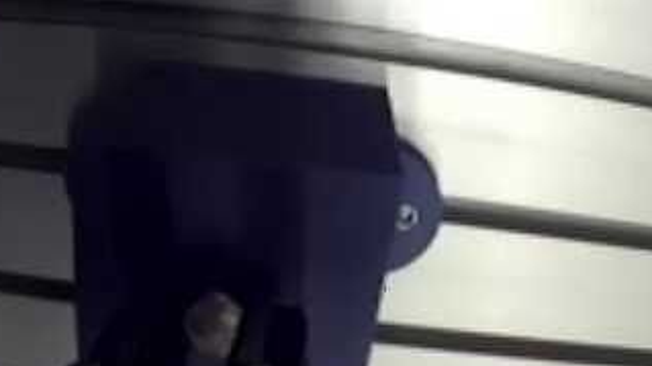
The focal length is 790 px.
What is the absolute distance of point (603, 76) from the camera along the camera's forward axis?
23.8cm

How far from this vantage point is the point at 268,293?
0.594 ft

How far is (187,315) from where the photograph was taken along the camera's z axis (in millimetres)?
177

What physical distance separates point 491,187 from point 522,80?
35 mm

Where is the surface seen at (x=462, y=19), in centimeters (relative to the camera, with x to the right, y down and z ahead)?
(4.0, -4.8, 22.5)

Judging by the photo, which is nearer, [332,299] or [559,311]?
[332,299]

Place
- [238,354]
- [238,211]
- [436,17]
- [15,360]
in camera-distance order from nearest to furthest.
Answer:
[238,354]
[238,211]
[436,17]
[15,360]

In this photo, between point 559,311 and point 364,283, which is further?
point 559,311

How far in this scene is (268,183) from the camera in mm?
174

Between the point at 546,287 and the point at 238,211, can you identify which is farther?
the point at 546,287

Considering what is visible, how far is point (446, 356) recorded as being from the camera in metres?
0.273

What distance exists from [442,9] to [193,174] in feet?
0.312

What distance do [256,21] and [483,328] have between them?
0.426 ft

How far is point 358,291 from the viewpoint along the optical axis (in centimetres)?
18.2

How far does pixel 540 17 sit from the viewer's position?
22.4cm

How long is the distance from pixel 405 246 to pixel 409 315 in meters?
0.034

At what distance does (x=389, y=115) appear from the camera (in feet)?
0.689

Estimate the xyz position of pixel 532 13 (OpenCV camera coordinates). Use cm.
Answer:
(6.1, -5.1, 22.4)

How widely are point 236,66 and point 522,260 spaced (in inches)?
4.47

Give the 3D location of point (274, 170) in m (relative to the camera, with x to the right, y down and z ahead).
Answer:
(-0.011, -0.003, 0.174)

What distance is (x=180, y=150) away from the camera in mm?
173

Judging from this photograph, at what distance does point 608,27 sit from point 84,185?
0.157 m

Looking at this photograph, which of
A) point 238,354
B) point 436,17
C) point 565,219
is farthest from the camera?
point 565,219
